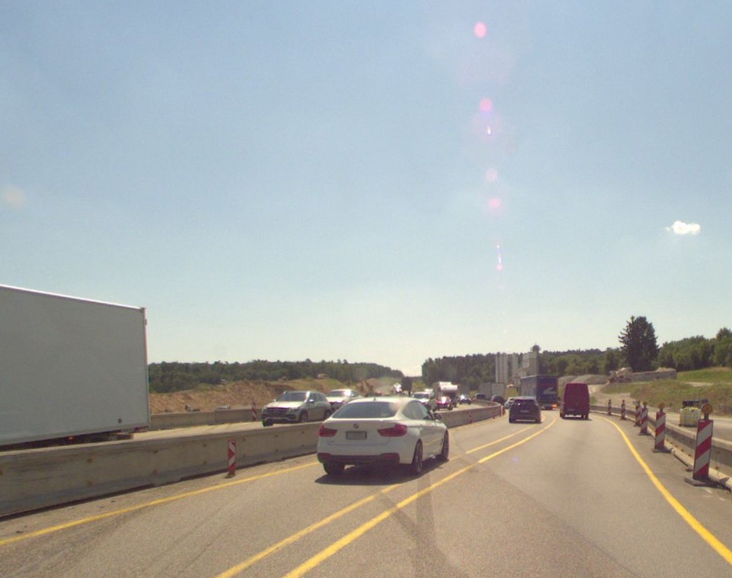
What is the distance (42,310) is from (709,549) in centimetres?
1041

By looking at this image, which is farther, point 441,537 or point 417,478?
point 417,478

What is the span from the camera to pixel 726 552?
18.1 ft

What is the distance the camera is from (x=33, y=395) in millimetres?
11299

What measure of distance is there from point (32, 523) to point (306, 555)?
13.2ft

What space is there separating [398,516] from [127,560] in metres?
3.05

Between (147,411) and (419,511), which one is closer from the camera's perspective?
(419,511)

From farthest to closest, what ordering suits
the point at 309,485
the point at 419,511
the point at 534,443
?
1. the point at 534,443
2. the point at 309,485
3. the point at 419,511

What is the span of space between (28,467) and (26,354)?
7.93 ft

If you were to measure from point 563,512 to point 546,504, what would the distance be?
0.61m

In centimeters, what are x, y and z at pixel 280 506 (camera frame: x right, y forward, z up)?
(-110, 905, -293)

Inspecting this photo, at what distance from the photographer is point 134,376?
13725 mm

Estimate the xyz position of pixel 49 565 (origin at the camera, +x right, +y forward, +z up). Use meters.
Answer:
(-2.72, 6.26, -2.45)

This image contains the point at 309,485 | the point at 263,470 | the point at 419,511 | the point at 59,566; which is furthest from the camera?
the point at 263,470

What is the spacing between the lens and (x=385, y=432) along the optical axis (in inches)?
436

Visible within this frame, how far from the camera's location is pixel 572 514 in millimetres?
7704

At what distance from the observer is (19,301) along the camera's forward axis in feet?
37.1

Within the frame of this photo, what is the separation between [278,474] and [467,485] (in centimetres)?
409

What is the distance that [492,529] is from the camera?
7059 mm

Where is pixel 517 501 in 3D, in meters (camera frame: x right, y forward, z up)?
(2.17, 8.84, -2.97)

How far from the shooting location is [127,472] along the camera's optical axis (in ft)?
36.4

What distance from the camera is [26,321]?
1135cm

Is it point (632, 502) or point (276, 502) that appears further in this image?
point (276, 502)
